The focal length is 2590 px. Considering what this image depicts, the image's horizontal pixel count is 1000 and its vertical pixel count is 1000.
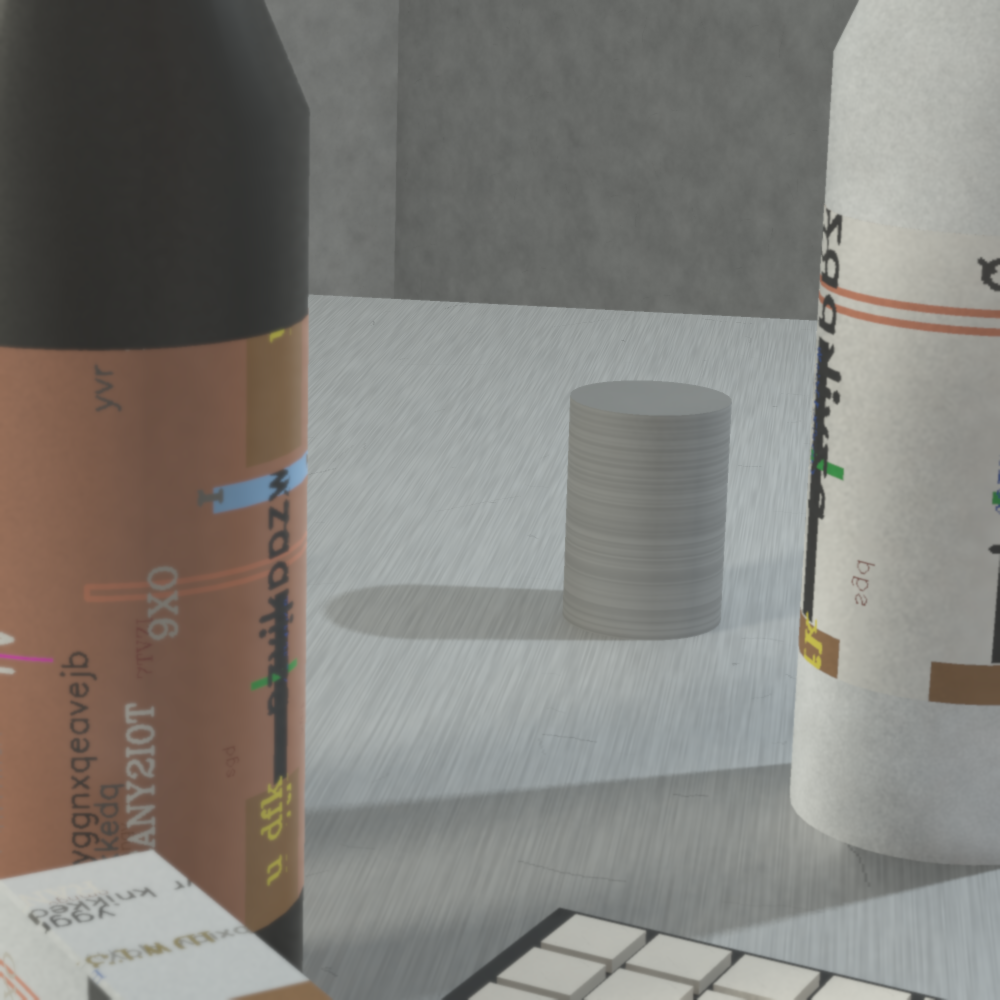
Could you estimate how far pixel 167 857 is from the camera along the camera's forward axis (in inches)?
17.89

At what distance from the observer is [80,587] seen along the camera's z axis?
438mm

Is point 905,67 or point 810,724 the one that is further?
point 810,724

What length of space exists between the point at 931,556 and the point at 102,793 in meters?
0.23

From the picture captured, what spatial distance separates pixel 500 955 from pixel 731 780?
0.15 m

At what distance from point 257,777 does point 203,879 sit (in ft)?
0.07

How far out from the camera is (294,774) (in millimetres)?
477

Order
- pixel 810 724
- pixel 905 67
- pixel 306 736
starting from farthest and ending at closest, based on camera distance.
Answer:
pixel 306 736, pixel 810 724, pixel 905 67

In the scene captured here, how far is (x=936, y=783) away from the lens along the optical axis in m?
0.61

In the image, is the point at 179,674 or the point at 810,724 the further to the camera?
the point at 810,724

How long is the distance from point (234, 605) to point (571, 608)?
34.4cm

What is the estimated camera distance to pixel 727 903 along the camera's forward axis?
58.8 cm

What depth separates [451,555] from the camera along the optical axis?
859 millimetres

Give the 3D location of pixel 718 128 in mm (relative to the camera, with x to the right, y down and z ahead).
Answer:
(357, -608, 4239)

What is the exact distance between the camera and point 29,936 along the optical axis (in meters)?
0.41

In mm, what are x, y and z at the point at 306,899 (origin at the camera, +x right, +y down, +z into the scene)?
(-44, 90, 584)

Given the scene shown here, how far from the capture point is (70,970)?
0.40m
